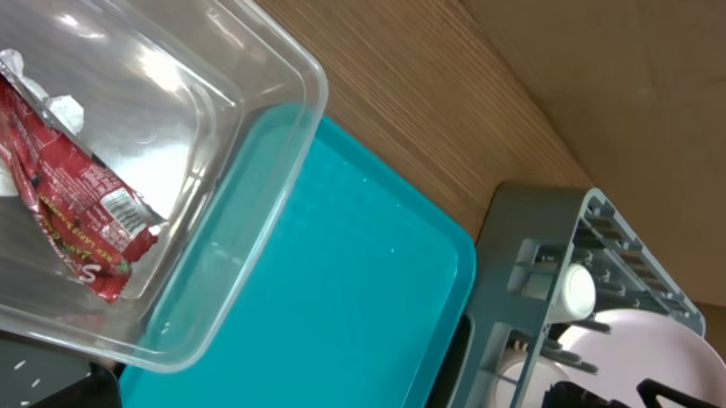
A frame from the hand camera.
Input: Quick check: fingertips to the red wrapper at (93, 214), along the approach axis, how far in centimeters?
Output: 17.2 cm
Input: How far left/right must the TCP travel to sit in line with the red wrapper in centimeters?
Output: left by 14.3 cm
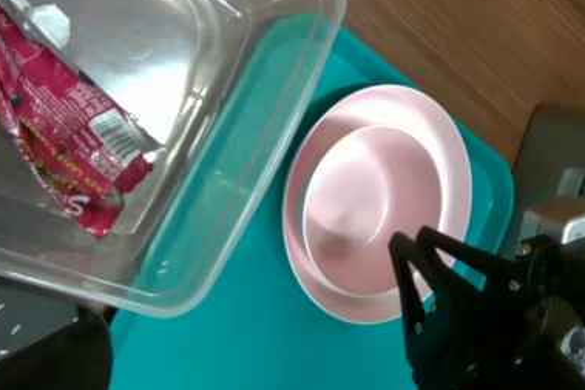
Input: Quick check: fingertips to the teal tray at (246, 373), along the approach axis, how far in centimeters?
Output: 18.6 cm
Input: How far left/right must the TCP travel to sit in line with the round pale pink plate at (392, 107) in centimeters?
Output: right by 3.1 cm
